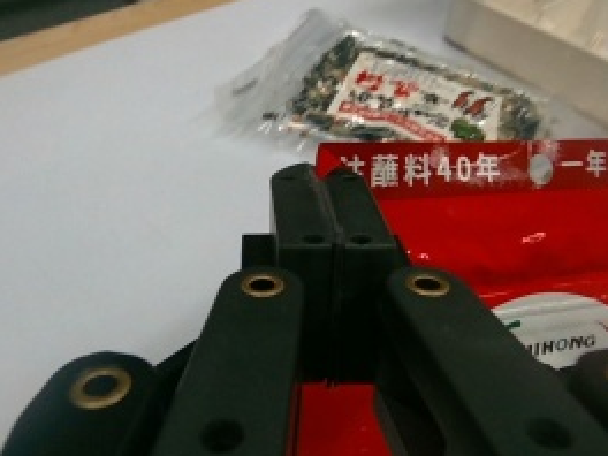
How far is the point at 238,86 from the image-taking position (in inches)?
14.57

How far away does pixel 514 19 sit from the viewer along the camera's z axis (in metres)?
0.425

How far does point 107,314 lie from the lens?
0.793 feet

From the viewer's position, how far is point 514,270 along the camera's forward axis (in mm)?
160

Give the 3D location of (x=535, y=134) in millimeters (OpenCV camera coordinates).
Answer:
(174, -70, 385)

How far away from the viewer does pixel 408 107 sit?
372 mm

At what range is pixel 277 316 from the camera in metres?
0.071

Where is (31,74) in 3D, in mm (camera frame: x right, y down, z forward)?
(-200, -112, 355)

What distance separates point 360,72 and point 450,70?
86 millimetres

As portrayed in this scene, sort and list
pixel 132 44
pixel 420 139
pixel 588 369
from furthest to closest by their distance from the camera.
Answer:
pixel 132 44, pixel 420 139, pixel 588 369

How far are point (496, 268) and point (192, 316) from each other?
15.1 cm

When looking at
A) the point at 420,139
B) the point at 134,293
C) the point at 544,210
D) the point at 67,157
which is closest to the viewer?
the point at 544,210

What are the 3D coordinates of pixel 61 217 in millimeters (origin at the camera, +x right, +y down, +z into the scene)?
(-138, -6, 276)

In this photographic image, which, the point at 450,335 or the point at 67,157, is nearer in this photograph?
the point at 450,335

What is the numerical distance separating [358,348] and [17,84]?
35.7 centimetres

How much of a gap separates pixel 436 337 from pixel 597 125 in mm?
436

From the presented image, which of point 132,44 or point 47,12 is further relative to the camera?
point 47,12

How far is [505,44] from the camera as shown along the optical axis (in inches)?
17.50

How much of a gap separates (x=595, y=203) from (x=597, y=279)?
0.024 metres

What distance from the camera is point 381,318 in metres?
0.083

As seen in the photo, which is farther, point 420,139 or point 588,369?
point 420,139

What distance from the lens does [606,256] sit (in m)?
0.165

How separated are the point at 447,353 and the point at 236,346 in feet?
0.088
